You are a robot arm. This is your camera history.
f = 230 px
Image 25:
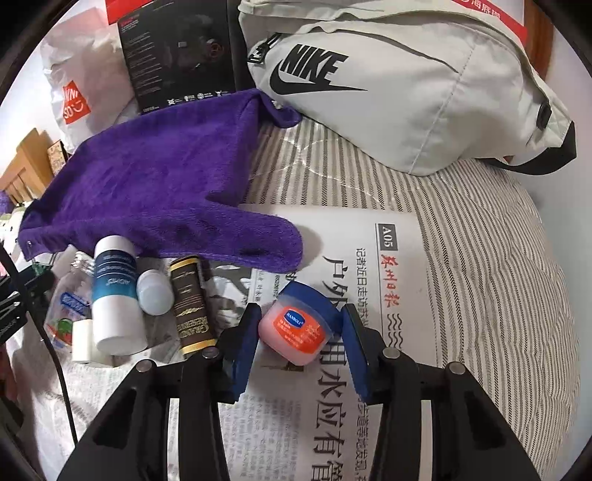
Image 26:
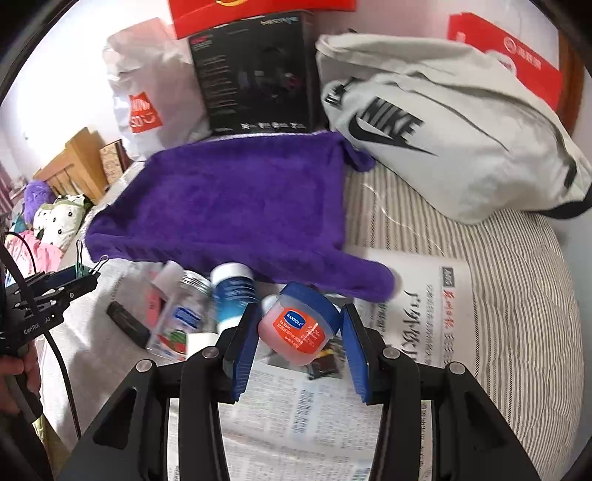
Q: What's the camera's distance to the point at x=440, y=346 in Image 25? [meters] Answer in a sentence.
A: The z-distance from the camera to the point at x=440, y=346 in Image 25 is 0.112m.
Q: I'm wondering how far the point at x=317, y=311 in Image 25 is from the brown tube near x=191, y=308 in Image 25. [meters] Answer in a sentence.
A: Taking depth into account, the brown tube near x=191, y=308 in Image 25 and the point at x=317, y=311 in Image 25 are 0.072m apart.
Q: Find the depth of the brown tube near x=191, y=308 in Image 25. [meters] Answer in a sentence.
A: Measured from the camera, the brown tube near x=191, y=308 in Image 25 is 0.117m away.
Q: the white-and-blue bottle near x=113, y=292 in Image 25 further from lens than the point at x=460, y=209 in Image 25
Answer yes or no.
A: no
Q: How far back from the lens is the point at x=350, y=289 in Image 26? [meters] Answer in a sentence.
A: Seen from the camera, the point at x=350, y=289 in Image 26 lies at a depth of 0.181m.
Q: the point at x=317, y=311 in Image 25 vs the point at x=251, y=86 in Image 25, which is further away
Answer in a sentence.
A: Of the point at x=317, y=311 in Image 25 and the point at x=251, y=86 in Image 25, the one farther from the camera is the point at x=251, y=86 in Image 25.
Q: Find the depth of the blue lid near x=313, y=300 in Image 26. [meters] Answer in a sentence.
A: The distance between the lens and the blue lid near x=313, y=300 in Image 26 is 0.109m.
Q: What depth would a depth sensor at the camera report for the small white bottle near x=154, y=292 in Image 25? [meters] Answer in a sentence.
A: The range from the camera to the small white bottle near x=154, y=292 in Image 25 is 0.110m.
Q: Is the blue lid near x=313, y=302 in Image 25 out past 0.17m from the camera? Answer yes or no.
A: no
